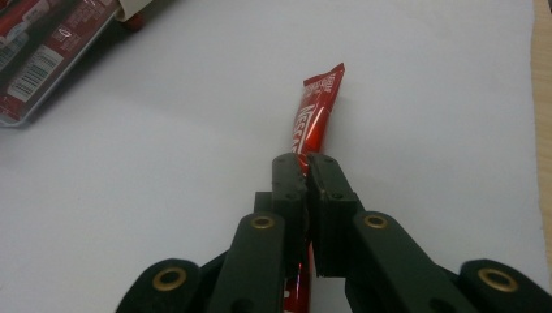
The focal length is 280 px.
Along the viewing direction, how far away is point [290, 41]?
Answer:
8.1 inches
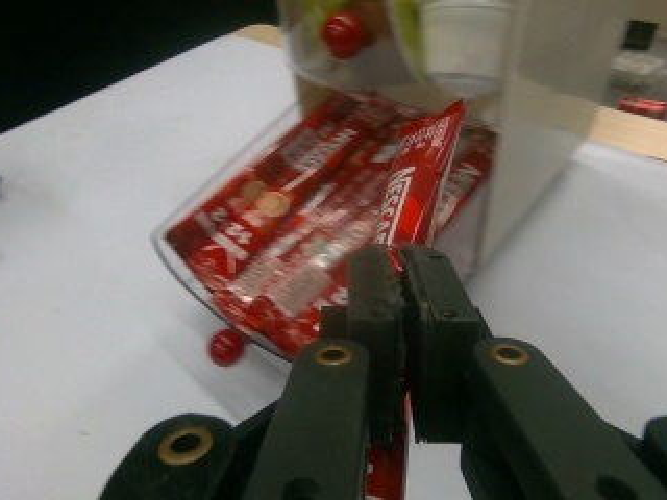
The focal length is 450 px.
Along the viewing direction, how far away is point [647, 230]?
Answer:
10.7 inches
